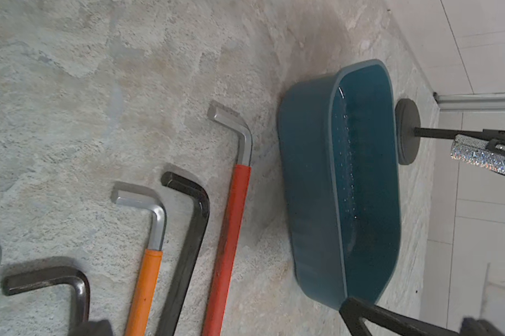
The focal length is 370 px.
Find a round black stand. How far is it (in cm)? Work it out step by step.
Position in the image: (408, 117)
Edges: (406, 98), (410, 163)
Size in pixels = sqrt((410 - 406)**2 + (163 - 98)**2) = 65 px
Real size ~ 10.8 cm
Distance from the camera = focal length * real size / size in pixels = 370 * 10.8 / 65 = 61.5 cm
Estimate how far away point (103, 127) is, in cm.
21.9
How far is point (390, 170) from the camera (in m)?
0.457
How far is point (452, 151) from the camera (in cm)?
57.8
